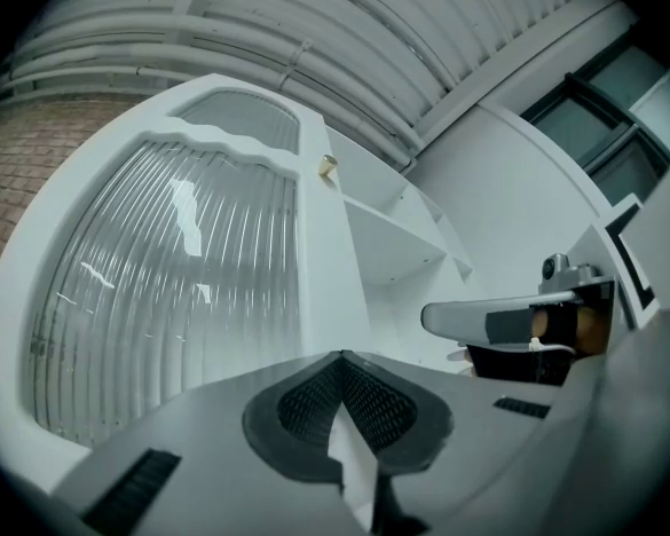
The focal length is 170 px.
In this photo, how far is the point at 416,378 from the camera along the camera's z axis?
67 mm

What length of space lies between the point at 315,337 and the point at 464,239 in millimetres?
1117

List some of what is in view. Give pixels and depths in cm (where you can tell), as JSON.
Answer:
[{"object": "white cabinet door", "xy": [173, 275]}, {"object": "small gold knob", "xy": [328, 165], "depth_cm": 18.5}]

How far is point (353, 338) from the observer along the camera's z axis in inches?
4.99

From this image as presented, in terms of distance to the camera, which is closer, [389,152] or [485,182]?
[485,182]

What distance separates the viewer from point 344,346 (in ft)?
0.399

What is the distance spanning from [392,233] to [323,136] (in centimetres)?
21.8

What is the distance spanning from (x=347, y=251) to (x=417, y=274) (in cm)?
41.2

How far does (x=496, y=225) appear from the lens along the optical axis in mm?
731

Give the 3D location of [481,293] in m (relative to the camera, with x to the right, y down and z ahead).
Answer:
(0.560, 0.098, 0.540)

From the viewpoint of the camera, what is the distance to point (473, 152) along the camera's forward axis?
33.28 inches

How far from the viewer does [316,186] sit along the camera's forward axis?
0.586 feet

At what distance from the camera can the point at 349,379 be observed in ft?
0.301

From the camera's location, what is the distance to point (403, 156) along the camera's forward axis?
103.5 cm

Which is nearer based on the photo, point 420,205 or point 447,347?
point 447,347

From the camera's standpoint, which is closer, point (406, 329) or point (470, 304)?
point (470, 304)

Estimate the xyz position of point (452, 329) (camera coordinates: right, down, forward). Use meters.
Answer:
(0.076, 0.040, 0.096)

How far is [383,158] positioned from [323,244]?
1240 millimetres
